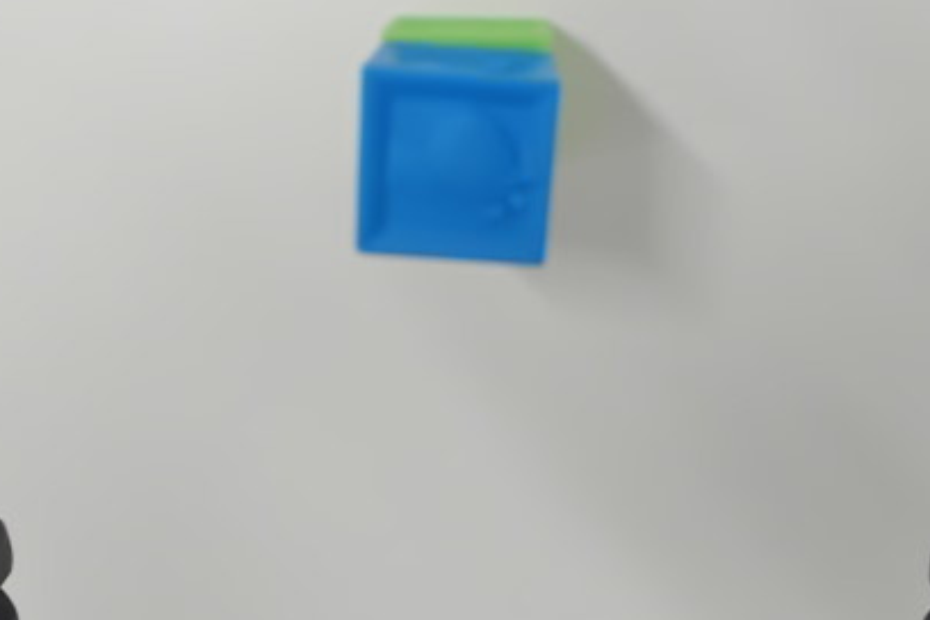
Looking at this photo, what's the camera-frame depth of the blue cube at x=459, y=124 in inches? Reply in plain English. The depth is 12.5 in.
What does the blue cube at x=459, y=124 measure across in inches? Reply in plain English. That'd be about 2.1 in.
